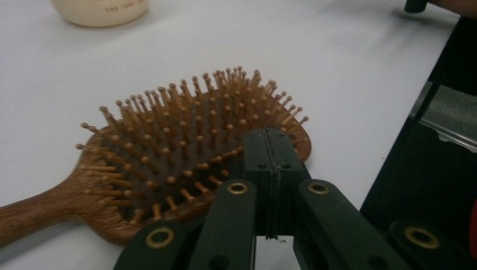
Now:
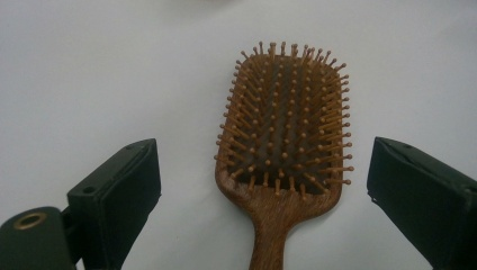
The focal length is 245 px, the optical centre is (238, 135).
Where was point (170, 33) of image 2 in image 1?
[54, 59]
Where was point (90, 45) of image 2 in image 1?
out of view
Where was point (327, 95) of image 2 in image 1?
moved
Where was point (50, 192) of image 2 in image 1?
out of view
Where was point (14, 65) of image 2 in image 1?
out of view
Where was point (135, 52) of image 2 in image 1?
[6, 78]
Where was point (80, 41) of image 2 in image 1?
out of view
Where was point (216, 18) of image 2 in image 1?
[109, 44]
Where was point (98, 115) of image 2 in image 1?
out of view
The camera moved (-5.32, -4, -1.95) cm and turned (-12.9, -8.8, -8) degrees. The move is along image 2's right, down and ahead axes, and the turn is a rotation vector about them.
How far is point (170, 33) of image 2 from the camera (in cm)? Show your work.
Same point in image 1: (54, 59)
Lens distortion: small
Without the rotation = (54, 59) rotated by (12.9, 8.8, 8) degrees = (107, -20)
Parallax in x = 107 - 170 = -63 px
Pixels from centre = 107 - 238 = -131 px
Depth = (focal length * move right - pixels from centre * move ahead) / parallax = (245 * (-5.32) - (-131) * (-1.95)) / (-63) = (-1303.4 - 255.45) / (-63) = -1558.85 / (-63) = 24.7 cm
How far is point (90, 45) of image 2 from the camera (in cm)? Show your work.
Same point in image 1: out of view, so can't triangulate
Estimated depth ≈ 23.5 cm
